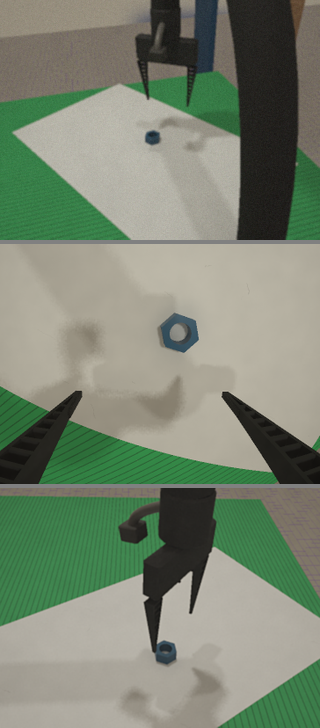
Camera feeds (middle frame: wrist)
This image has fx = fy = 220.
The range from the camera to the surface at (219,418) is thirty centimetres.
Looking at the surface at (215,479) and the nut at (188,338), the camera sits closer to the nut at (188,338).
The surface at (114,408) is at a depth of twenty-eight centimetres.
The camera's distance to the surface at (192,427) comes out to thirty centimetres.
